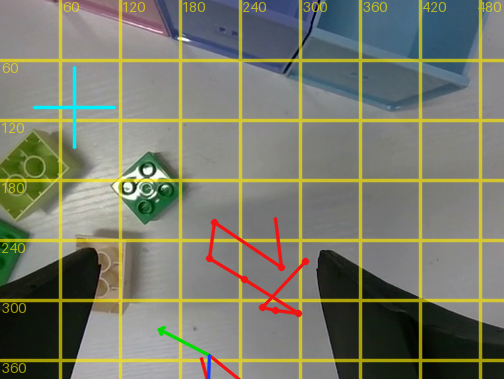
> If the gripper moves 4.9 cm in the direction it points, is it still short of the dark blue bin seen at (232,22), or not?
yes
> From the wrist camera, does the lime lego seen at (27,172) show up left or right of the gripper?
left
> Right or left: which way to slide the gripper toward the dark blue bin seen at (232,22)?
right
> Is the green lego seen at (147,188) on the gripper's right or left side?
left
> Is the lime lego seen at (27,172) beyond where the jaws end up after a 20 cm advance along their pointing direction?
no
